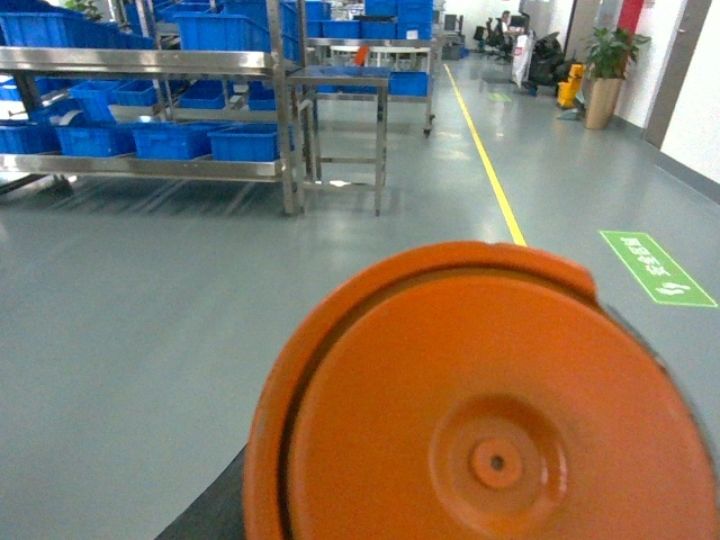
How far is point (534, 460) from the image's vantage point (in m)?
0.08

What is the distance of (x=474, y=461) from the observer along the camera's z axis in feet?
0.25

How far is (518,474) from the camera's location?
2.92 inches

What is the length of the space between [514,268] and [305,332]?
4.1 centimetres

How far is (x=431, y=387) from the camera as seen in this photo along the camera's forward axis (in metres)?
0.08

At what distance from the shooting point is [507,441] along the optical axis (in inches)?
3.02

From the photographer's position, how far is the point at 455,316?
0.08 m

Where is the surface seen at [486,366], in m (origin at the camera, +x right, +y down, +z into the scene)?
(0.021, 0.015, 0.080)

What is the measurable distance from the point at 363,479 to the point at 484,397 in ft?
0.08

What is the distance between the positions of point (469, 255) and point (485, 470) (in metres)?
0.04

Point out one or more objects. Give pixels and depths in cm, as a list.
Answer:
- round orange cap [483, 405]: 7.9 cm

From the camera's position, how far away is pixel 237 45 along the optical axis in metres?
2.15

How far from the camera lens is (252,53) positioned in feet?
7.05

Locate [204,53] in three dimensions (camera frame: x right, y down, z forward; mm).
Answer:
(-784, -1092, 2159)
